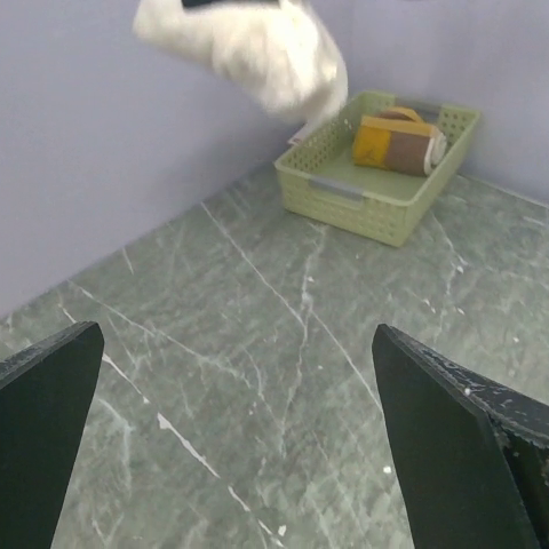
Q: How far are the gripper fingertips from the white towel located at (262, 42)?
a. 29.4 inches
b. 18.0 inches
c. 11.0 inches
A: c.
